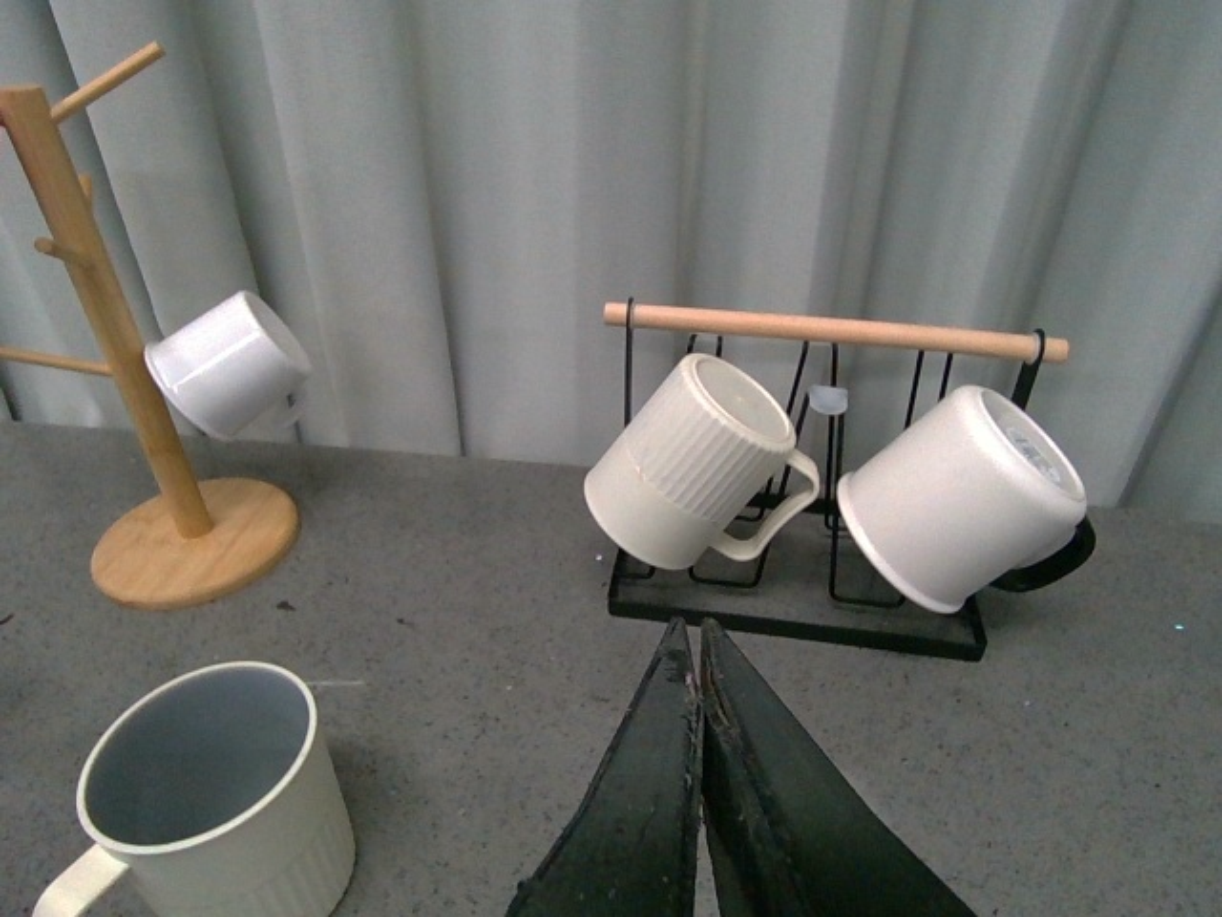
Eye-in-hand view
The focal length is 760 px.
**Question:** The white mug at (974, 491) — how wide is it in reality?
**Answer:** around 4.4 inches

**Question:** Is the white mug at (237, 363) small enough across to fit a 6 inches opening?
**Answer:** yes

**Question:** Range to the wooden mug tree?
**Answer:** around 20.4 inches

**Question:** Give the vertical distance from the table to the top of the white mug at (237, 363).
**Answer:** around 6.6 inches

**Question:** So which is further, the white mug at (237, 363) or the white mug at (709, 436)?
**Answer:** the white mug at (237, 363)

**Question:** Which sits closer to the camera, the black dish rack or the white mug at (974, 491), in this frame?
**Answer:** the white mug

